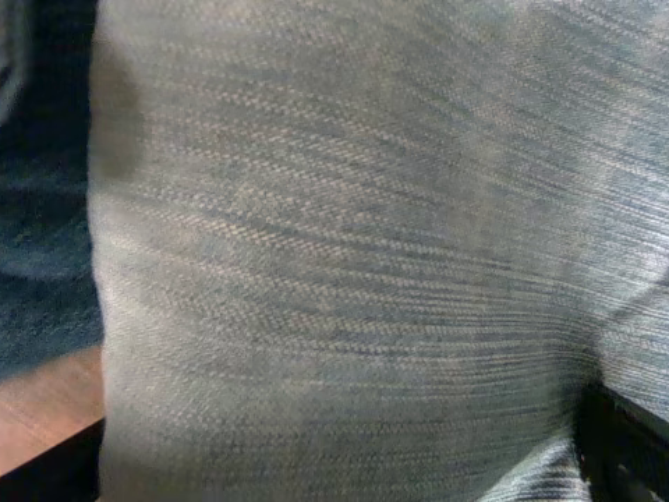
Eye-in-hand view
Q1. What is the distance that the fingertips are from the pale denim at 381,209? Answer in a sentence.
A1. From the fingertips, the distance to the pale denim at 381,209 comes to 55 mm.

